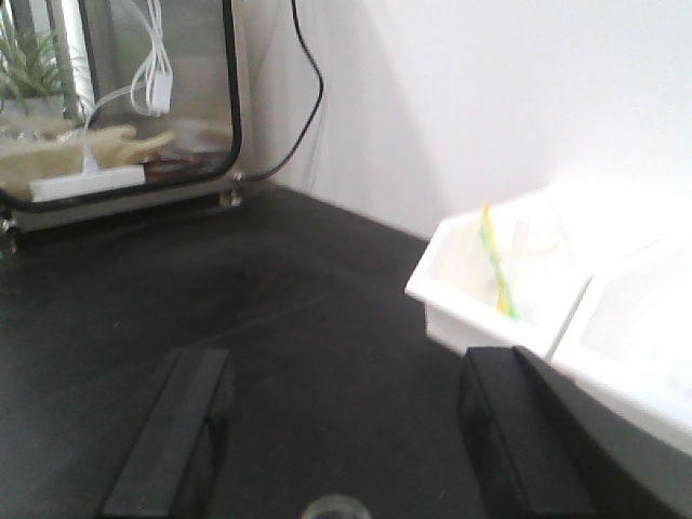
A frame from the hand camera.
Q: How far does the camera sit from the surface at [213, 262]? Tell me briefly.
A: Around 74.5 cm.
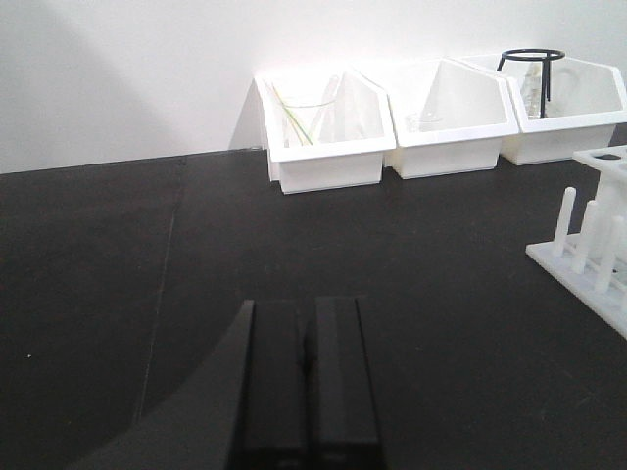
Q: How far does the camera sit from the surface at [302, 27]? Tell me briefly.
A: Around 73.0 cm.
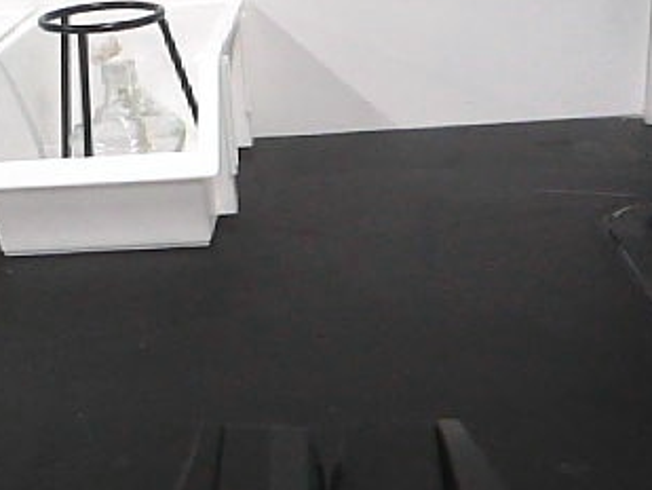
Q: How far does the camera sit from the surface at [159, 208]? Tell me briefly.
A: Around 62.8 cm.
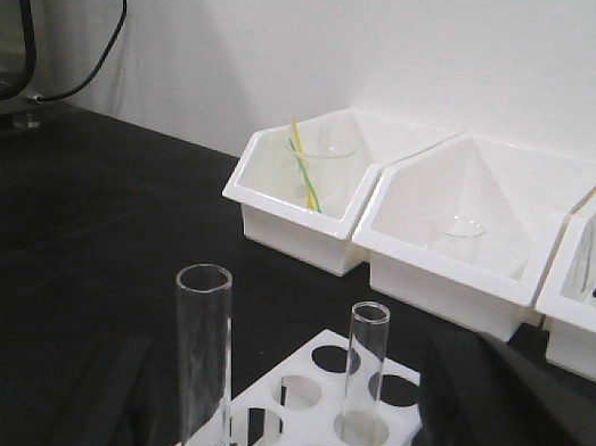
Q: How far does the camera sit from the surface at [376, 95]? Tell me briefly.
A: Around 71.6 cm.
